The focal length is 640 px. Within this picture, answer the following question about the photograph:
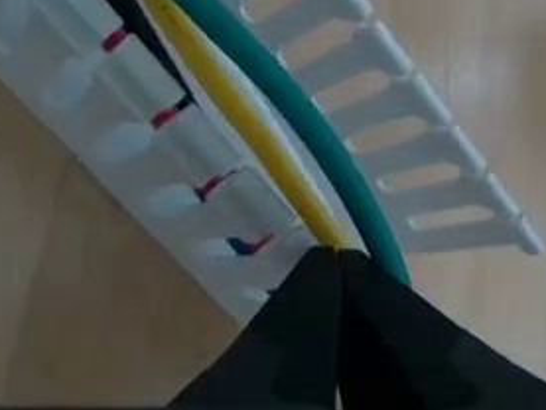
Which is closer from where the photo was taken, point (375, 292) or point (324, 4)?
point (375, 292)

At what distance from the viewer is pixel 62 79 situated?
119 mm

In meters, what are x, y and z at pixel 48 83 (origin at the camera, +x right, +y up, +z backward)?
(-0.043, 0.024, -0.123)

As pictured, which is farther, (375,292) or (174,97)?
(174,97)

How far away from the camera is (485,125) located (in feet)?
0.717

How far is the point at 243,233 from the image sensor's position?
0.127m

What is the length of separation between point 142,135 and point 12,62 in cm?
3.1

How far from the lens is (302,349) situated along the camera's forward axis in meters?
0.071

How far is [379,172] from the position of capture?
154 mm

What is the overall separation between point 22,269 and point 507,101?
173 millimetres

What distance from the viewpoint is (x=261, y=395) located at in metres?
0.062

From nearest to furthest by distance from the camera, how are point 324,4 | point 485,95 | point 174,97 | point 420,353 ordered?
point 420,353 → point 174,97 → point 324,4 → point 485,95

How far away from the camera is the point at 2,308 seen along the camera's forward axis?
12.7 cm

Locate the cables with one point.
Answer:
(174, 30)

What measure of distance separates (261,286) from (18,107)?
0.063 meters

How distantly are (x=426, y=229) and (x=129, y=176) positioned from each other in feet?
0.245

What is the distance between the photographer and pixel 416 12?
0.206 meters

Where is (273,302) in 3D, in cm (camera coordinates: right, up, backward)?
(0.0, -1.2, -8.3)
